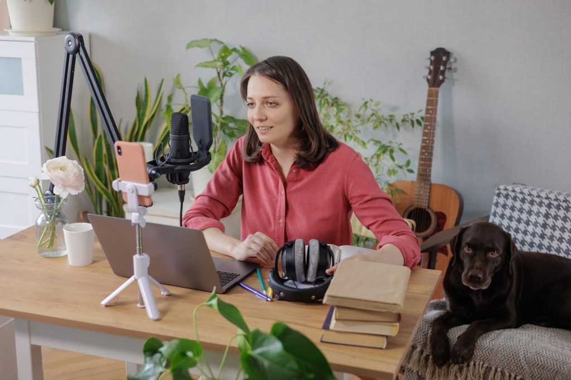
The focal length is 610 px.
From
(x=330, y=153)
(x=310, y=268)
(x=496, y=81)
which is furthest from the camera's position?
(x=496, y=81)

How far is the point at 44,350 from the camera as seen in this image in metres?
2.71

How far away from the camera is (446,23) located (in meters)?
3.09

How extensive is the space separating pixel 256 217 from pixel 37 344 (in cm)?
81

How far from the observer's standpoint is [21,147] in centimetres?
342

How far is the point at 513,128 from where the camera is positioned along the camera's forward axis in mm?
3109

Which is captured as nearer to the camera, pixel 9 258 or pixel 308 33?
pixel 9 258

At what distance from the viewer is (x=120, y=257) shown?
1567 mm

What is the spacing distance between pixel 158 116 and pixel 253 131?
1835 millimetres

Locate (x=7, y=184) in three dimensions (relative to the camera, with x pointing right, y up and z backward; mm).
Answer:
(-1595, 30, -3496)

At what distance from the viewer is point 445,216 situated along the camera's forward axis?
314 cm

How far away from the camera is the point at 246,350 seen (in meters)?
0.81

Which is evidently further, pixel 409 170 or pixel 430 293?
pixel 409 170

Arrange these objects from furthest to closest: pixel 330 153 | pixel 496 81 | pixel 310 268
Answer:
pixel 496 81 > pixel 330 153 > pixel 310 268

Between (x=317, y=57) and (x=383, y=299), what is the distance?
229cm

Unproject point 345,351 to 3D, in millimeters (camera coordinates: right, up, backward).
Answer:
(122, -328, -1235)

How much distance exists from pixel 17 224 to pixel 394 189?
86.1 inches

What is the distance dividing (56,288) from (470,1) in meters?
2.44

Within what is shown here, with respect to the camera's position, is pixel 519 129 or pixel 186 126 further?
pixel 519 129

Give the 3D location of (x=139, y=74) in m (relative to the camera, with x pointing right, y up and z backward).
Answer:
(-0.88, 0.70, -3.66)

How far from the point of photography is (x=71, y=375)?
254 centimetres

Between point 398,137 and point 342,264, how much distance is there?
2.02 meters

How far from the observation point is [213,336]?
130 centimetres
